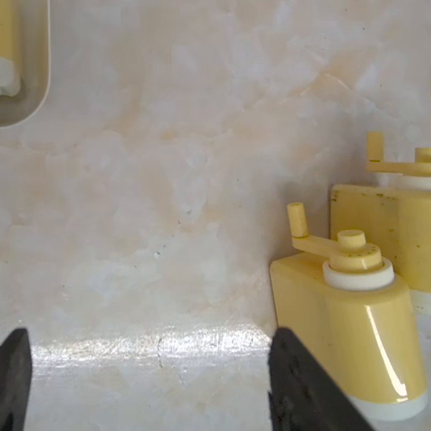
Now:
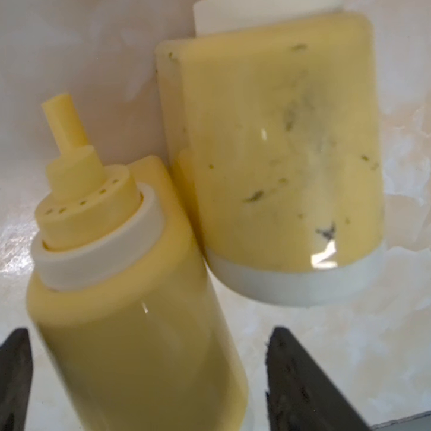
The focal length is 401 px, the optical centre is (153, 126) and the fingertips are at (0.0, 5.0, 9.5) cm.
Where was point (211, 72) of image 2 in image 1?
[420, 205]
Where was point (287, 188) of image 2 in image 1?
out of view
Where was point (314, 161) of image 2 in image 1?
out of view
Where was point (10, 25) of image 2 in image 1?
[262, 161]
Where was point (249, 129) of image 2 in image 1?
out of view
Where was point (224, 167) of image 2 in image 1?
[427, 247]
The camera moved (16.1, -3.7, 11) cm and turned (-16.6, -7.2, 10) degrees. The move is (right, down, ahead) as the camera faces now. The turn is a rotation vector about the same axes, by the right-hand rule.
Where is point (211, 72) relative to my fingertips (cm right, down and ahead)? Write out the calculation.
In image 1: (420, 205)
Lens distortion: small
Without the rotation = (420, 205) rotated by (16.6, 7.2, -10) degrees = (501, 33)
Shift in x = 501 - 211 = 290 px
Pixels from centre = 501 - 153 = 348 px
Depth = (focal length * move right - pixels from centre * move ahead) / shift = (401 * 16.1 - 348 * 11) / 290 = (6456.1 - 3828) / 290 = 2628.1 / 290 = 9.1 cm
Right of the camera = (x - centre x) * depth / focal length = (211 - 153) * 9.1 / 401 = 1.3 cm
Down from the camera = (y - centre y) * depth / focal length = (72 - 126) * 9.1 / 401 = -1.2 cm
From the fingertips = (right, down, depth) - fingertips = (1.3, -1.2, 9.1) - (0.0, 5.0, 9.5) = (1.3, -6.2, -0.4) cm
If I closed now, would that point be between the fingertips? no
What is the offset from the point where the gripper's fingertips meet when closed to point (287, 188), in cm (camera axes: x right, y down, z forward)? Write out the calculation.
In image 1: out of view, so can't triangulate
Estimated depth ~ 8.3 cm
Right of the camera = (x - centre x) * depth / focal length = (287 - 153) * 8.3 / 401 = 2.8 cm
Down from the camera = (y - centre y) * depth / focal length = (188 - 126) * 8.3 / 401 = 1.3 cm
From the fingertips = (right, down, depth) - fingertips = (2.8, 1.3, 8.3) - (0.0, 5.0, 9.5) = (2.8, -3.7, -1.2) cm
If I closed now, would that point be between the fingertips? no
